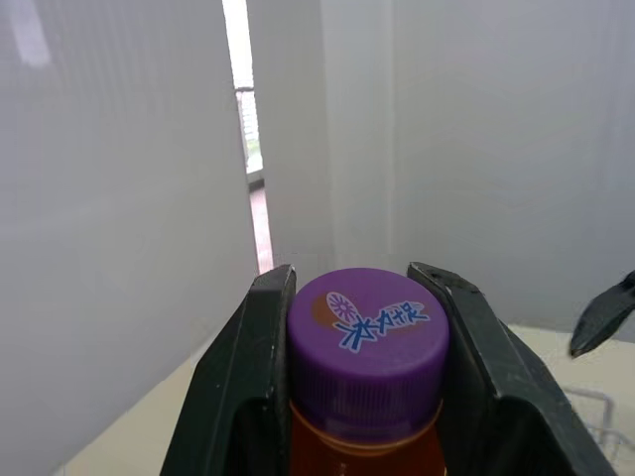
sensor-to-surface at (274, 418) distance (cm): 6.0
the surface at (295, 385) vs the surface at (290, 205) nearer: surface at (295, 385)
the surface at (536, 384) depth value (cm): 6.0
the surface at (417, 341) camera depth (cm): 6.8
distance from camera to the surface at (119, 91) (cm): 59.0
lens-to-surface at (374, 401) distance (cm): 6.3
est. distance the surface at (295, 385) to the surface at (374, 401) (cm): 1.6
